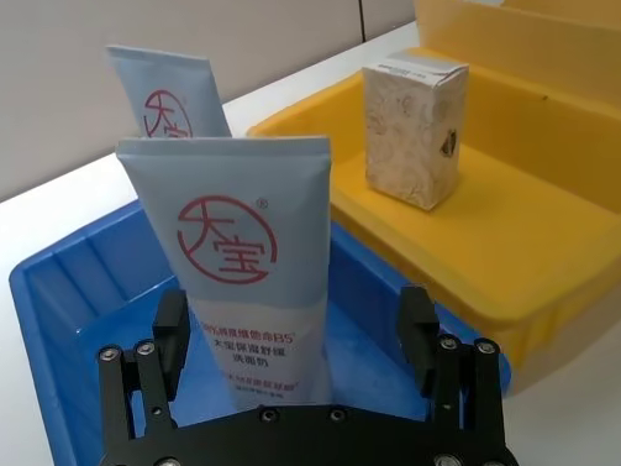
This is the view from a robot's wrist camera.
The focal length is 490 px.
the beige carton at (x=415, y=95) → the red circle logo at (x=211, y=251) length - 20 cm
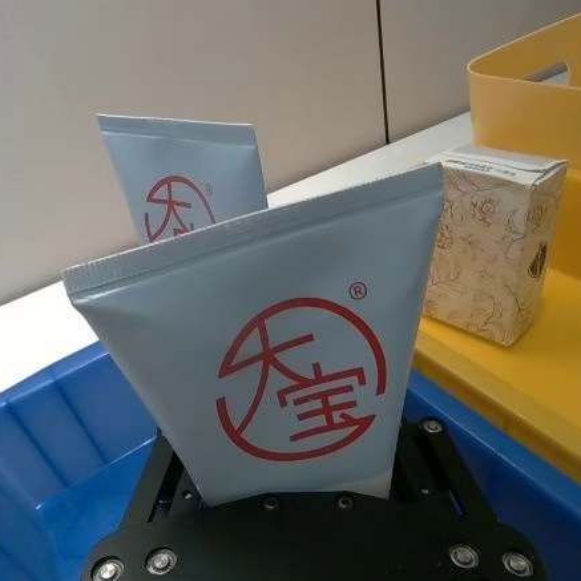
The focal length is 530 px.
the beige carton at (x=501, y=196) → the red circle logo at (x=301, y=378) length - 19 cm
